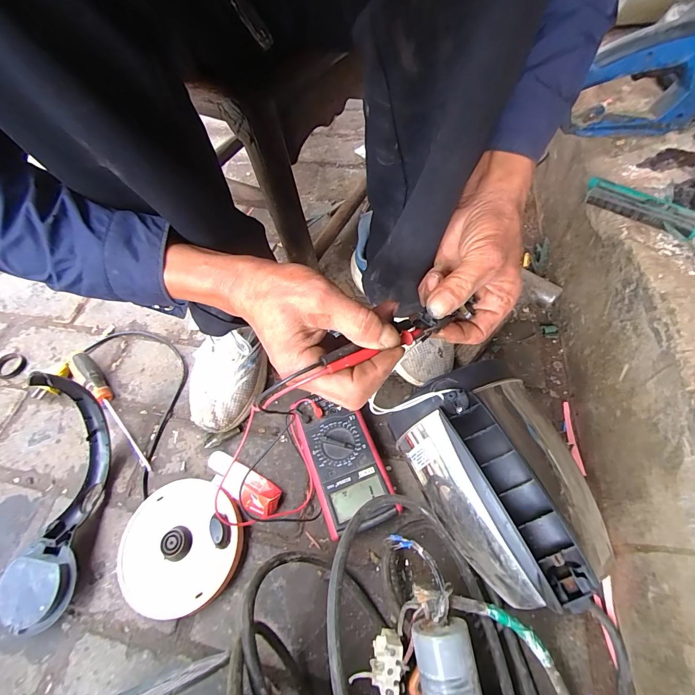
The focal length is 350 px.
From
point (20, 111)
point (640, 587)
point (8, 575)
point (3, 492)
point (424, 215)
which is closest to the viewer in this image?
point (20, 111)

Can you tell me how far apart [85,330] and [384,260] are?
0.55 metres

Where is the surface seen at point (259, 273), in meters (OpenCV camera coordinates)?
(-0.063, -0.052, 0.244)

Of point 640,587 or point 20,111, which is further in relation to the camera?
point 640,587

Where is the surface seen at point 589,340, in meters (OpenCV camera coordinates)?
(0.319, -0.010, 0.471)

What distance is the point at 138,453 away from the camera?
0.48 m

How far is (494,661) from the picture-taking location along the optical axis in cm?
33.2

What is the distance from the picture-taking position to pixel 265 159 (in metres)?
0.41

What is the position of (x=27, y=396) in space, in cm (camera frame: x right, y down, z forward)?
(-51.7, 7.9, 53.8)

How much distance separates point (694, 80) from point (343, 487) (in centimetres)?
69.0

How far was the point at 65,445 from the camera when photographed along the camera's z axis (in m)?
0.50

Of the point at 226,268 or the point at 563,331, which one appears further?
the point at 563,331

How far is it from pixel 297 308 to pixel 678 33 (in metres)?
0.60

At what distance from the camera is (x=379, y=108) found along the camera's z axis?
269 mm

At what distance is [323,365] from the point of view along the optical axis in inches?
9.01

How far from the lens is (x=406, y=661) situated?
0.32m

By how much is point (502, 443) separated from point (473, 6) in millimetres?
277

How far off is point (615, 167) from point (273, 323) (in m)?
0.57

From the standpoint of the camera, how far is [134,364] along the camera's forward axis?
560mm

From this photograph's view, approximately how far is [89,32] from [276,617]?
50.6 cm

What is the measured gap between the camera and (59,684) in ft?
1.21

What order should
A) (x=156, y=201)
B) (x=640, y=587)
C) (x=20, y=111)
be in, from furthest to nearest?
(x=640, y=587)
(x=156, y=201)
(x=20, y=111)
